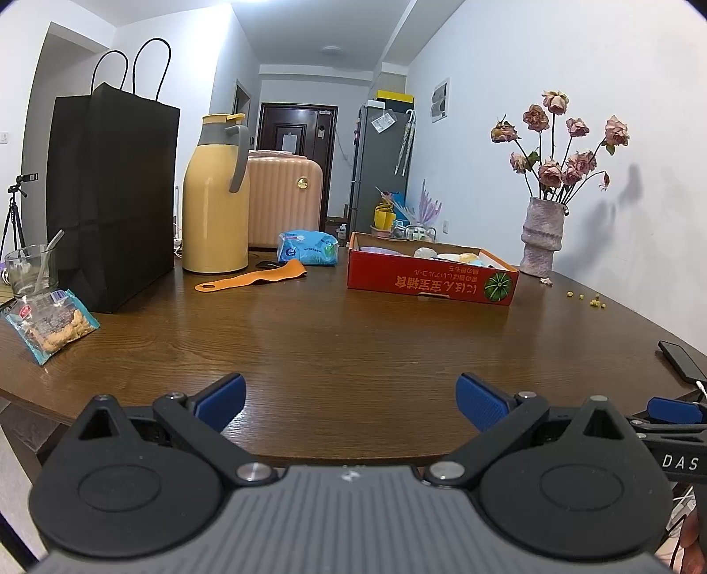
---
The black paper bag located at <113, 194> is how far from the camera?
approx. 36 centimeters
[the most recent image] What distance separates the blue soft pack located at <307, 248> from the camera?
approx. 71 centimeters
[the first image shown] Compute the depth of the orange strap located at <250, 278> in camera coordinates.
approx. 59 centimeters
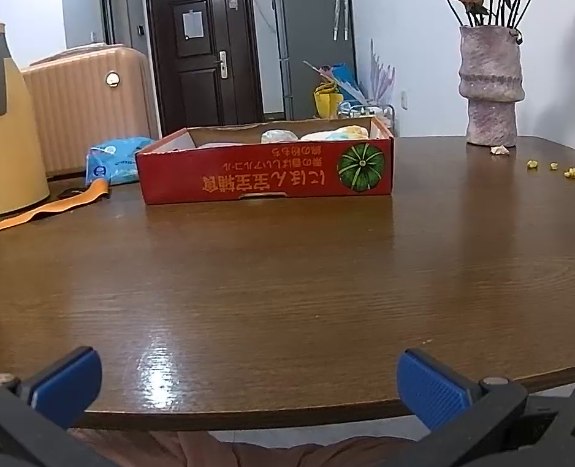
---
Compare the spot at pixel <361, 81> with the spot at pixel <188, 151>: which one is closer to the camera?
the spot at pixel <188, 151>
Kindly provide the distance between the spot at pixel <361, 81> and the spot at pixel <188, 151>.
approx. 271 centimeters
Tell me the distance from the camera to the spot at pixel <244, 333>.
approx. 29 centimeters
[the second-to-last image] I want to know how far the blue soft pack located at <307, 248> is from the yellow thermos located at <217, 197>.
approx. 24 centimeters
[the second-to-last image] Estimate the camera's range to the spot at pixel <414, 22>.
approx. 221 centimeters
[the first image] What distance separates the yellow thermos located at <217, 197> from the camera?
approx. 55 centimeters
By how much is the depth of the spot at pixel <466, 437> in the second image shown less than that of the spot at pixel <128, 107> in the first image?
28 centimeters
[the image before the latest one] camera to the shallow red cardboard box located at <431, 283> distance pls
approx. 59 centimeters
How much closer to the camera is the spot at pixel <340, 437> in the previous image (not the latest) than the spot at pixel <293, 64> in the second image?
297 centimeters
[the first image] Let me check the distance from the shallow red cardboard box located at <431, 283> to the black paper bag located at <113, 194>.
approx. 54 centimeters
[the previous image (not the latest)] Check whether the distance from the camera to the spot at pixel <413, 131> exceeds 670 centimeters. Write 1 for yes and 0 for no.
0
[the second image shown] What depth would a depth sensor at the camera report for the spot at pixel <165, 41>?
approx. 466 centimeters
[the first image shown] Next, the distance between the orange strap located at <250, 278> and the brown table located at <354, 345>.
approx. 28 centimeters
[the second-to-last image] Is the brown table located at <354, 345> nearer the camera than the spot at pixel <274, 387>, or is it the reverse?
the spot at pixel <274, 387>
